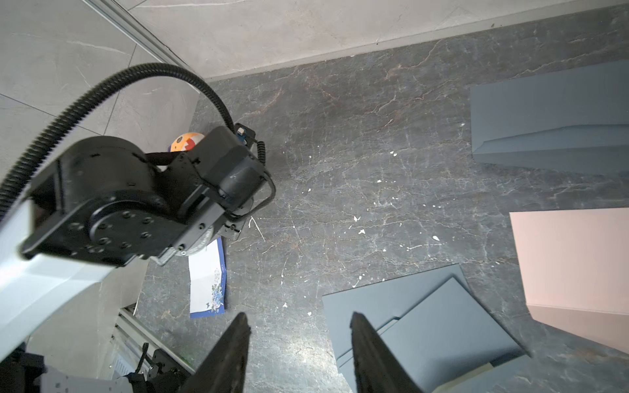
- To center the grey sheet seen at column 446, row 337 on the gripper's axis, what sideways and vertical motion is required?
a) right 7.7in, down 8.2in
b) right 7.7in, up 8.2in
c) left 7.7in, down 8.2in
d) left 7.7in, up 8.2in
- a
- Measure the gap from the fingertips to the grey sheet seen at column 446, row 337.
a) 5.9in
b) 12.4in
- b
